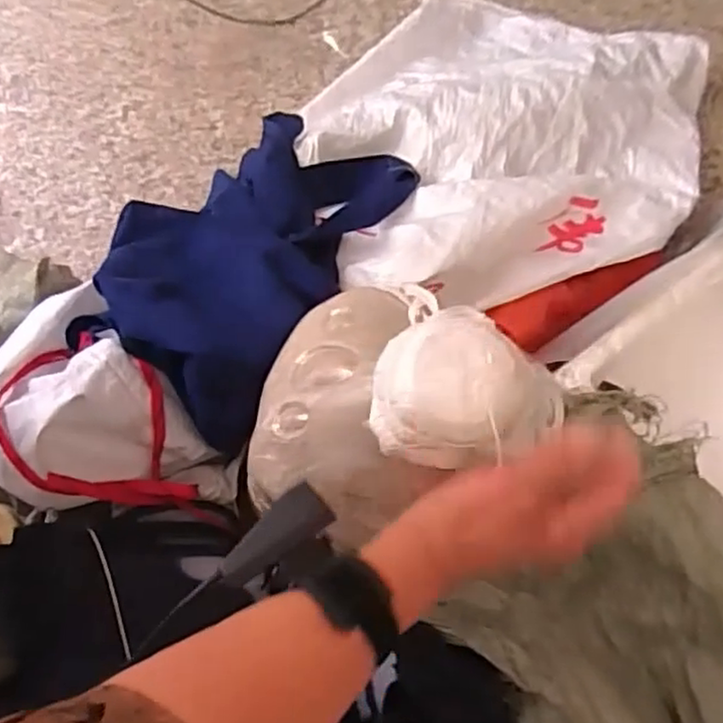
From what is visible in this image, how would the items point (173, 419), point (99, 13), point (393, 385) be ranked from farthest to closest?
point (99, 13) > point (173, 419) > point (393, 385)

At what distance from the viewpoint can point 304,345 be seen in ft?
1.532

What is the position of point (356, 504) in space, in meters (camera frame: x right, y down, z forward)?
(-0.005, 0.091, 0.426)

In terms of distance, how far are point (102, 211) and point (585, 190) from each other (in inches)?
20.68

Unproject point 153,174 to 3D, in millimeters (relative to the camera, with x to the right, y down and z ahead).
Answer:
(-255, -222, 823)

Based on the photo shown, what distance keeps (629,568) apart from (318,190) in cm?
48.3

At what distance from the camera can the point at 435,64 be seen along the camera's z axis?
91.2 centimetres

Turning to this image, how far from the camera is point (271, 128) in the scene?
0.762 metres

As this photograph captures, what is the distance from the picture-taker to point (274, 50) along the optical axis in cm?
90.9

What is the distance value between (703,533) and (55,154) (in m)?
0.788

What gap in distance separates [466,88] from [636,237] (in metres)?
0.239

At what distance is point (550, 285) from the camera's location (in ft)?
2.468

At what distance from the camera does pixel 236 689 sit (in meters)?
0.280

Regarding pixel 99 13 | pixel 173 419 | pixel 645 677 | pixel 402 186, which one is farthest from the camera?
pixel 99 13

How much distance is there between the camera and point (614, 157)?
34.04 inches

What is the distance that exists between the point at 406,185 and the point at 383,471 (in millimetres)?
422

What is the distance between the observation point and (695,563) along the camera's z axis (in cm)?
61.0

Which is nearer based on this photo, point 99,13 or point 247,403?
point 247,403

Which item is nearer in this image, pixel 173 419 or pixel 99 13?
pixel 173 419

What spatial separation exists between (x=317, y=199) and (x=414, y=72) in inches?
9.77

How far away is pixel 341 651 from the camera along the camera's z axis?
0.309 metres

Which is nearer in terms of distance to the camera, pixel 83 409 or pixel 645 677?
pixel 83 409

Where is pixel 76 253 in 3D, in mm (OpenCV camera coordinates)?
(-336, -126, 771)
